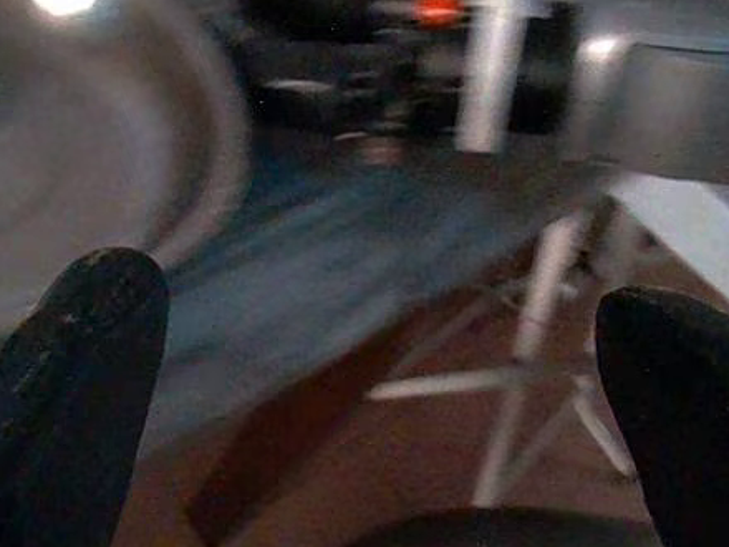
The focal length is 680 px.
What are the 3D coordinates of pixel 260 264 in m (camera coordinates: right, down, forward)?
(-0.032, -0.003, 0.208)

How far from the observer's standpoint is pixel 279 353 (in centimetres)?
19.5

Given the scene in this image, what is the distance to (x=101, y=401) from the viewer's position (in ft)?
0.24

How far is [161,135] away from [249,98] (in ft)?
0.14

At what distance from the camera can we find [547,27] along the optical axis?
209 millimetres

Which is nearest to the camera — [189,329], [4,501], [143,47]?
[4,501]

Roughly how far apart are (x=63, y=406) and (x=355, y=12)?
0.642 feet

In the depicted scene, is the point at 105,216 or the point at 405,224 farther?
the point at 405,224

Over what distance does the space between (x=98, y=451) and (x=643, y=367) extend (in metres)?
0.07

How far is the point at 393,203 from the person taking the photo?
0.26 meters

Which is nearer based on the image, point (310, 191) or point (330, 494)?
point (310, 191)

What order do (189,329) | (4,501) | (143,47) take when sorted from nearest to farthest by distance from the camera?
1. (4,501)
2. (189,329)
3. (143,47)

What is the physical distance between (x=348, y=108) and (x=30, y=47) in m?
0.10

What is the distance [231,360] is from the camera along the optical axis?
0.18m

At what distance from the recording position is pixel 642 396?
89mm

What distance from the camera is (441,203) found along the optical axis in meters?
0.27

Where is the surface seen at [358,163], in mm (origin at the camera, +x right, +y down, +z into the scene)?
(-3, -43, 259)

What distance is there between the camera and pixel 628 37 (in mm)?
201

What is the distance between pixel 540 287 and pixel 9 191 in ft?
2.03

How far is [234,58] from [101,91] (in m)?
0.06

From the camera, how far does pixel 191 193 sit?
18.9cm

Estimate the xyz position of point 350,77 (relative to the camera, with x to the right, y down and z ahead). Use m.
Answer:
(-0.005, -0.066, 0.224)

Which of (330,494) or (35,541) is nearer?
(35,541)
